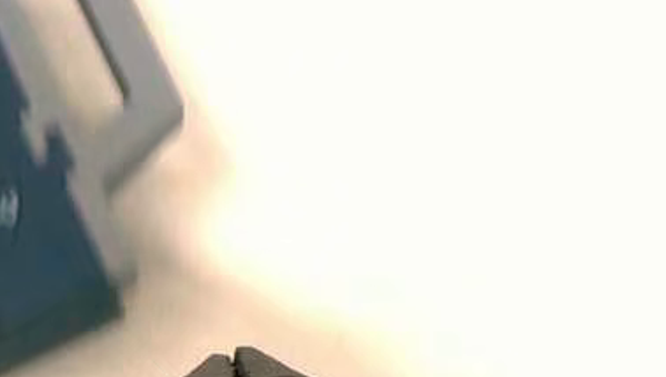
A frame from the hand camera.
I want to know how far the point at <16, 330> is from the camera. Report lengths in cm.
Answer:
Approx. 22.2 centimeters.
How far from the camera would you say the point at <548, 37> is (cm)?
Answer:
Approx. 39.4 centimeters.
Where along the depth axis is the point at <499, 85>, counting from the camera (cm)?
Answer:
Approx. 38.2 centimeters.
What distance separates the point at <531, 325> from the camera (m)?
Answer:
Approx. 0.359 meters.
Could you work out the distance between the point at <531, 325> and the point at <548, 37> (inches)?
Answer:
Approx. 5.5 inches.
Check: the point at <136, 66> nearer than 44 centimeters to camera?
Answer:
Yep.
